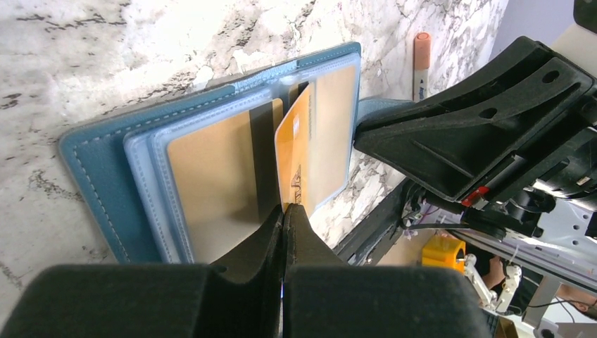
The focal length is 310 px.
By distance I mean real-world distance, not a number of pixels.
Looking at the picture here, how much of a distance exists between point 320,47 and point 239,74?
0.182ft

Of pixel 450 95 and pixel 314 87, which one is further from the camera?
pixel 450 95

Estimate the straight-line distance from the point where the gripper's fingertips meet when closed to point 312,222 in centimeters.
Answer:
7.8

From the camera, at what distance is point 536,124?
16.8 cm

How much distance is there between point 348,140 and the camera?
0.662 ft

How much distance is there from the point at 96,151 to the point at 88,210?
0.070 ft

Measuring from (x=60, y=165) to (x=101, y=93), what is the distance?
0.075 feet

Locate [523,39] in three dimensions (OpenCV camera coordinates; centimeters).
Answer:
(13.7, -8.2, 18.6)

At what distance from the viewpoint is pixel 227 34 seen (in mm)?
111

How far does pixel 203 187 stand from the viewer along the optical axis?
116mm

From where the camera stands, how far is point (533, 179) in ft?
0.610

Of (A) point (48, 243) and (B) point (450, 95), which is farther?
(B) point (450, 95)

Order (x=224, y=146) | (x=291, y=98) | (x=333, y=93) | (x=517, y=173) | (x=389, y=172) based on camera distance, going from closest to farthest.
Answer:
(x=224, y=146)
(x=291, y=98)
(x=333, y=93)
(x=517, y=173)
(x=389, y=172)

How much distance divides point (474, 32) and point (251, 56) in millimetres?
410

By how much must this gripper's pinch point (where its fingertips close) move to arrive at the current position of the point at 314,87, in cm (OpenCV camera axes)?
(1.4, -6.1, 0.4)

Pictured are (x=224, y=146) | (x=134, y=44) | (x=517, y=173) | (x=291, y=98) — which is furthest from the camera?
(x=517, y=173)

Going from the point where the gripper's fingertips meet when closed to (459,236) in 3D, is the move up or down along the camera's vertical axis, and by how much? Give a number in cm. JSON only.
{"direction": "down", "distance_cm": 14.1}

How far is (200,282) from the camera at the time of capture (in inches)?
1.28

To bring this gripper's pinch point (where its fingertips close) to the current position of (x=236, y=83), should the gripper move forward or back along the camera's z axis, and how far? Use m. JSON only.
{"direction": "back", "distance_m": 0.031}

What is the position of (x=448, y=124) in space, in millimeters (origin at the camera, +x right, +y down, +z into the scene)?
(89, -29, 183)

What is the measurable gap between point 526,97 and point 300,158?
5.05 inches

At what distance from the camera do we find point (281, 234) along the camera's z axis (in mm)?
105

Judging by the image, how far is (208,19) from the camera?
4.06 inches

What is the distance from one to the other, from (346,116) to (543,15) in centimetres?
59.1

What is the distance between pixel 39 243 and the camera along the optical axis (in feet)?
0.285

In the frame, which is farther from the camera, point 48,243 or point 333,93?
point 333,93

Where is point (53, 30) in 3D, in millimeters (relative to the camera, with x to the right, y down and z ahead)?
(-60, -34, 73)
